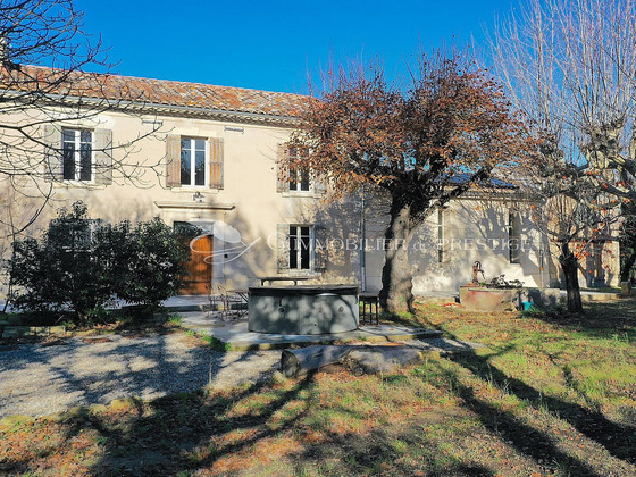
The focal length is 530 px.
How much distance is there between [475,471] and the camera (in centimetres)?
342

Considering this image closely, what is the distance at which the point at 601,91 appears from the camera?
10.6 m

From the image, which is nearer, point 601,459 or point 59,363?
point 601,459

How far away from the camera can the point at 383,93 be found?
12332 millimetres

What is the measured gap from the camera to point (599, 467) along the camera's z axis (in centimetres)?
339

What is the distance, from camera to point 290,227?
16.9 metres

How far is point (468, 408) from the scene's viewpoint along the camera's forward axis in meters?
4.86

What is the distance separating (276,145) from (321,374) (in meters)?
11.6

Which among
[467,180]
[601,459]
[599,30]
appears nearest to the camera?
[601,459]

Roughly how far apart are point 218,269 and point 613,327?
10781 millimetres

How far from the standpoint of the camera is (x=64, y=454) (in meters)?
3.89

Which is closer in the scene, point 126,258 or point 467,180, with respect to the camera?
point 126,258

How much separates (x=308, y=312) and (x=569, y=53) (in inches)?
310

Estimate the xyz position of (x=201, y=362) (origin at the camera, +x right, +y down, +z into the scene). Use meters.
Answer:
(-1.53, 1.64, 7.11)

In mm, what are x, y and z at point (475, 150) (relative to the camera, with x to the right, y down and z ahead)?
(3393, -1901, 11141)

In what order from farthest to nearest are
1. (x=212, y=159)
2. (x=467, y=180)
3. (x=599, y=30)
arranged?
(x=212, y=159)
(x=467, y=180)
(x=599, y=30)

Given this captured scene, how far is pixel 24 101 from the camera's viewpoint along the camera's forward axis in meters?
3.79

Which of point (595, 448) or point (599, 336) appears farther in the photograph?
point (599, 336)

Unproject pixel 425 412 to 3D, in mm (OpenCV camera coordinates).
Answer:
(987, 1601, 4779)

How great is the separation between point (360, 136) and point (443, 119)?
184cm

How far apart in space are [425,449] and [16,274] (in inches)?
329

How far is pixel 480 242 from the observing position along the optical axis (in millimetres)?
19388

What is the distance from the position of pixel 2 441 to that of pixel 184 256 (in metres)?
6.45
